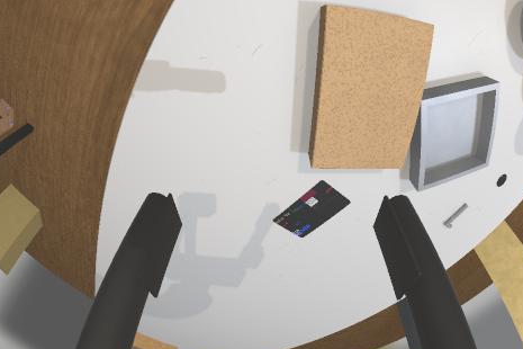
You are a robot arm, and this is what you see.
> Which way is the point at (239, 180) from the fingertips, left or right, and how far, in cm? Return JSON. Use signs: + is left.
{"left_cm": 4.4}
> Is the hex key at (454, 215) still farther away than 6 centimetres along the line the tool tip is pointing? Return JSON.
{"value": true}
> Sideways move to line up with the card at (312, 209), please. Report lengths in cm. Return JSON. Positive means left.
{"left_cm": -4.0}
